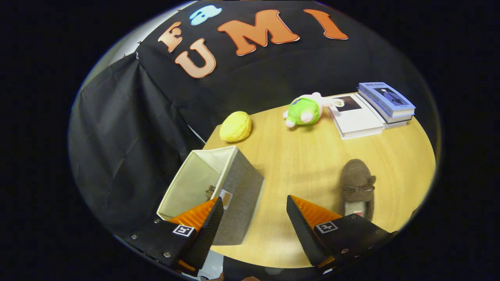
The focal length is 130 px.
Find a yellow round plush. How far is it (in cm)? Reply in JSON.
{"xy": [236, 124], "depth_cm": 54.2}
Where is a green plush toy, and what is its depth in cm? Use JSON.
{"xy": [302, 114], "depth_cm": 37.8}
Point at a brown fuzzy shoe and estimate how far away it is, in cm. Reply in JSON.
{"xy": [358, 180], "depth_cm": 18.7}
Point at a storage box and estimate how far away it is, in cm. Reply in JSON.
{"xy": [219, 168], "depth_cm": 39.2}
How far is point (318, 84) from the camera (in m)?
0.54
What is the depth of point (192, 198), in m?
0.33
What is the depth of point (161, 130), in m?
0.79
